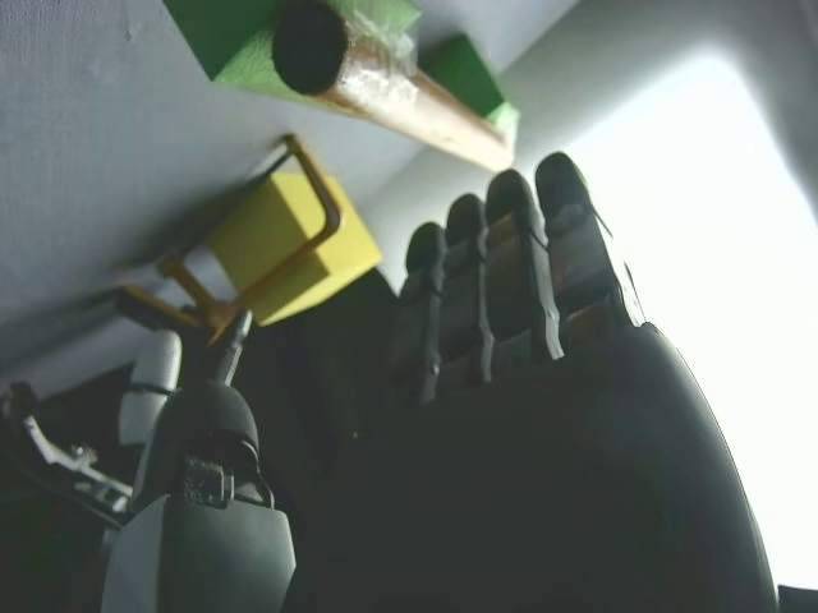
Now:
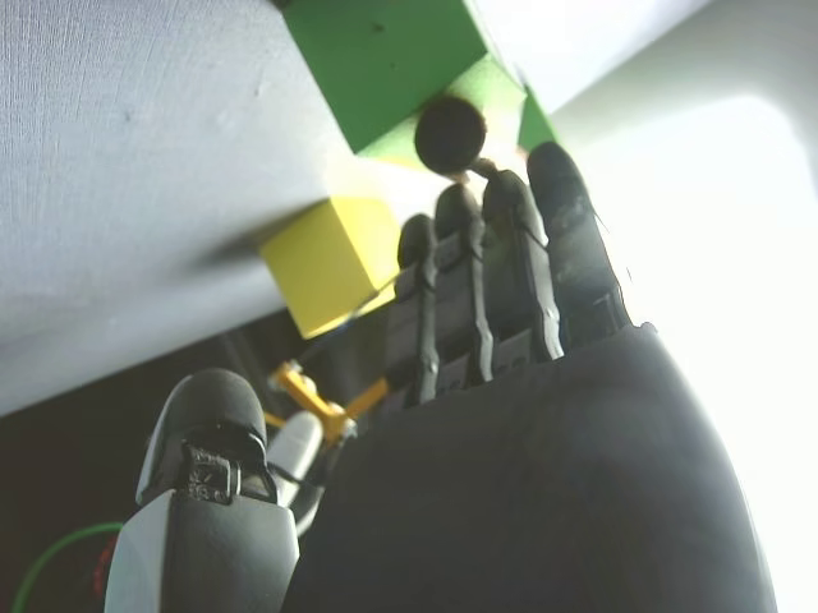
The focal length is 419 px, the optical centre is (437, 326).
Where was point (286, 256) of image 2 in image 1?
[232, 240]
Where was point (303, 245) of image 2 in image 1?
[247, 228]
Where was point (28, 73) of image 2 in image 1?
out of view
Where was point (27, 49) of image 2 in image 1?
out of view
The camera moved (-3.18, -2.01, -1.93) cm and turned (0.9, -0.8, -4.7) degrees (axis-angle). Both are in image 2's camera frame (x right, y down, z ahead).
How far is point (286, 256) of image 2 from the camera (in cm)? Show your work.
Same point in image 1: (232, 240)
Lens distortion: small
Corrected for the turn = (232, 240) rotated by (-0.9, 0.8, 4.7) degrees = (247, 231)
Disparity in x = 247 - 286 = -39 px
Pixels from centre = 247 - 437 = -190 px
Depth = (focal length * move right - pixels from centre * move ahead) / disparity = (419 * (-3.18) - (-190) * (-1.93)) / (-39) = (-1332.42 - 366.7) / (-39) = -1699.12 / (-39) = 43.6 cm
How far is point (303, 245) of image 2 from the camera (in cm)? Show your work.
Same point in image 1: (247, 228)
Lens distortion: small
Corrected for the turn = (247, 228) rotated by (-0.9, 0.8, 4.7) degrees = (263, 221)
Disparity in x = 263 - 303 = -40 px
Pixels from centre = 263 - 437 = -174 px
Depth = (focal length * move right - pixels from centre * move ahead) / disparity = (419 * (-3.18) - (-174) * (-1.93)) / (-40) = (-1332.42 - 335.82) / (-40) = -1668.24 / (-40) = 41.7 cm
